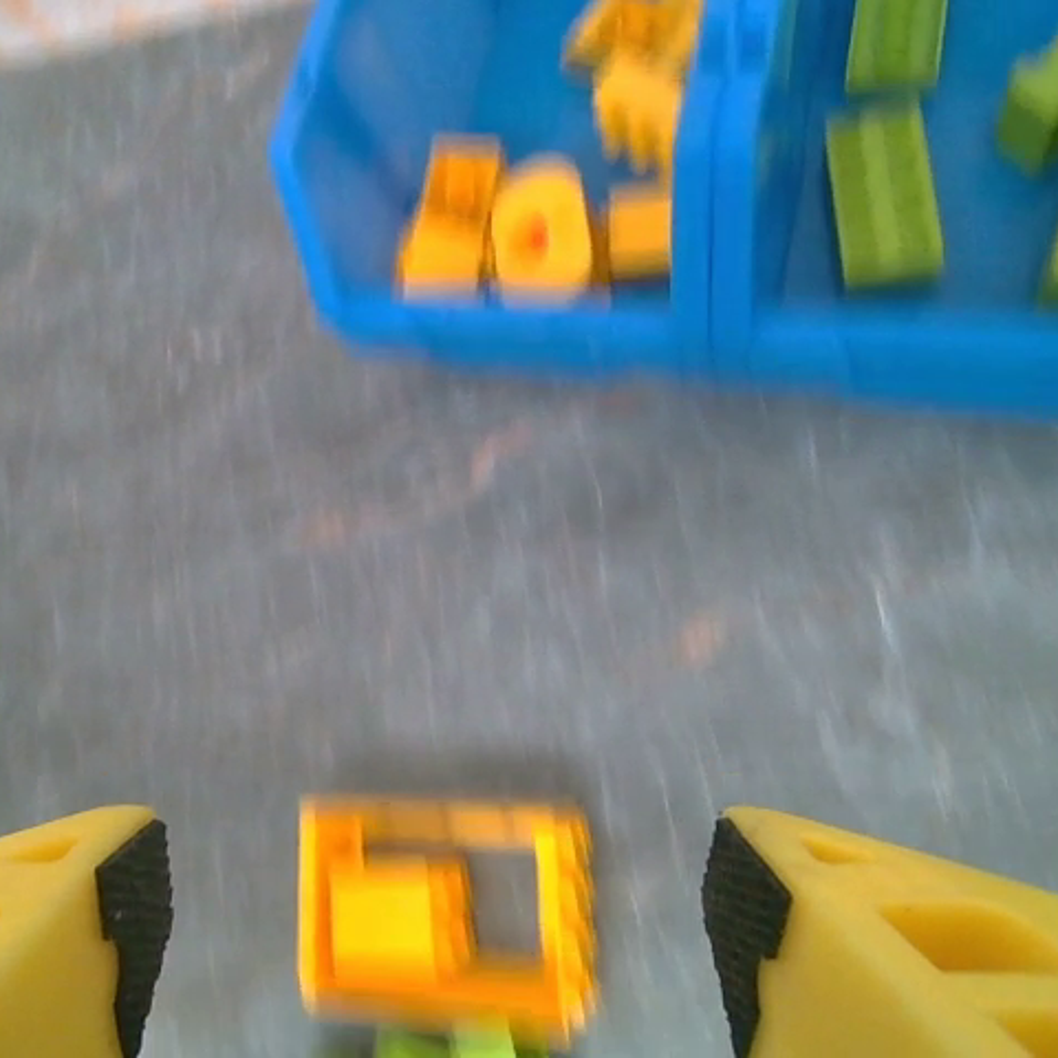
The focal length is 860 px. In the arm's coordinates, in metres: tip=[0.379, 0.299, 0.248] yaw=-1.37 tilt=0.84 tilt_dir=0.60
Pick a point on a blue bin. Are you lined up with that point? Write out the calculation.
Blue bin: at (393, 71)
Going straight down, the gripper lands at: (704, 809)
Offset right in the image ~ -0.086 m
Offset up in the image ~ 0.285 m
Image right, in the arm's axes = (cos(yaw), sin(yaw)) = (cos(-1.37), sin(-1.37)) = (0.199, -0.980)
Image up, in the arm's axes = (-sin(yaw), cos(yaw)) = (0.980, 0.199)
Move = offset right * image right + offset up * image up = -0.086 * (0.199, -0.980) + 0.285 * (0.980, 0.199) = (0.262, 0.141) m
Target = tip + move = (0.379, 0.299) + (0.262, 0.141) = (0.641, 0.440) m
Distance to move = sqrt(0.262**2 + 0.141**2) = 0.298 m
Lined up (within 0.02 m)? 0.298 >= 0.02, so no
